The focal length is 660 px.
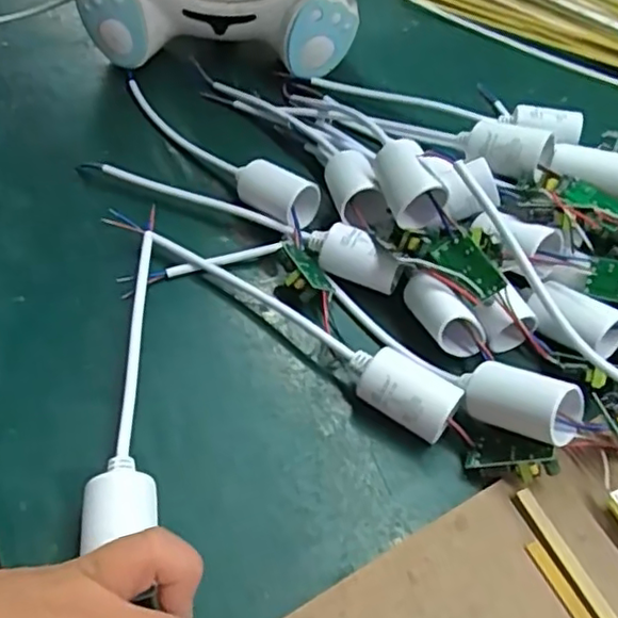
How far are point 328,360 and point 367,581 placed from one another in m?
0.108

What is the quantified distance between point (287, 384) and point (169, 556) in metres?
0.119

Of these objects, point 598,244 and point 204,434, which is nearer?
point 204,434

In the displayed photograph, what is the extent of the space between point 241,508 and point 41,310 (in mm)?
151

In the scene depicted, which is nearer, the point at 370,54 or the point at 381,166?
the point at 381,166

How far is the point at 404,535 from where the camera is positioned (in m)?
0.280

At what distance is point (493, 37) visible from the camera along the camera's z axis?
54.6cm

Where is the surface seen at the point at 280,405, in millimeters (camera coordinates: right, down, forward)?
(-14, 46, 315)

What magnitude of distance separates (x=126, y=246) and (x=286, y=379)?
118 millimetres

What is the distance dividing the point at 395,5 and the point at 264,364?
39.0 cm

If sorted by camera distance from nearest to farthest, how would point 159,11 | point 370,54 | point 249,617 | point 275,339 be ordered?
point 249,617, point 275,339, point 159,11, point 370,54

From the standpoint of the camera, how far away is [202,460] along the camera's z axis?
29.0 centimetres

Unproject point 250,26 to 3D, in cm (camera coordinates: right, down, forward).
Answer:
(-4.2, -20.3, 47.0)

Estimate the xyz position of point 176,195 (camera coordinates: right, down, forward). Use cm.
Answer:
(-7.9, -6.7, 39.0)

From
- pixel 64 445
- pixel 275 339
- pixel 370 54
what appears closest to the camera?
pixel 64 445

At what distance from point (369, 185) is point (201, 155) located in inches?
4.81

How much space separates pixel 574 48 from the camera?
0.539 metres

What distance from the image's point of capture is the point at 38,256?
0.362 metres

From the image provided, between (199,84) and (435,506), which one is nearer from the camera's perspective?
(435,506)

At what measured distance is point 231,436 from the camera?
0.301 m

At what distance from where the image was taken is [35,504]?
0.272 meters

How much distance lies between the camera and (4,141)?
41.9 centimetres

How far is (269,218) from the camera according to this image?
37.6cm
